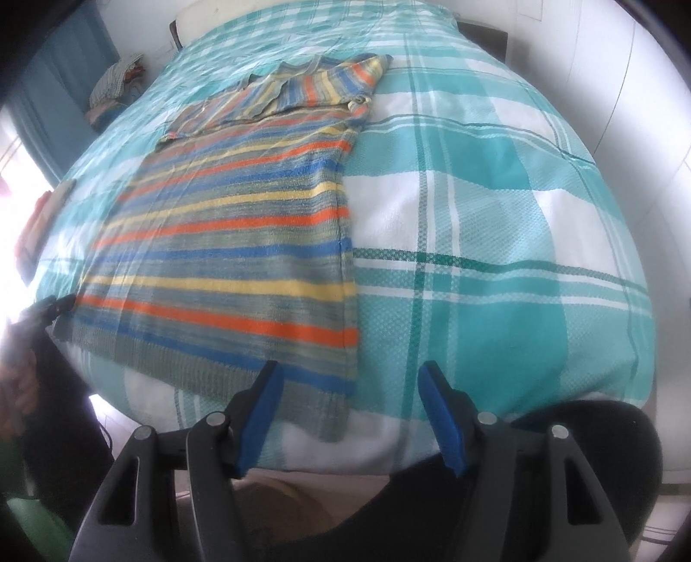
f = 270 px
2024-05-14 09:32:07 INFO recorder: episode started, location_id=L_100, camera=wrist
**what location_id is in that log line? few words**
location_id is L_100

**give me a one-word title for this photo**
Bedroom

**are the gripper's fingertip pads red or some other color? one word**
Blue

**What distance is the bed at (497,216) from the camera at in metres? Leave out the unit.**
0.158

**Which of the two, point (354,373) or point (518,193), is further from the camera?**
point (518,193)

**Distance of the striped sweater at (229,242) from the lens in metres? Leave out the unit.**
0.181

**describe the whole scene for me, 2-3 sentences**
A knitted garment with orange, yellow, blue and grey stripes lies spread out on a bed with a teal and white plaid cover. Two black gripper fingers with blue pads reach in from the bottom of the view. There's a blue curtain at the upper left, and part of a hand and another black device at the left edge.

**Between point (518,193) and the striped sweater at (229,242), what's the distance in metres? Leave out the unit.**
0.222

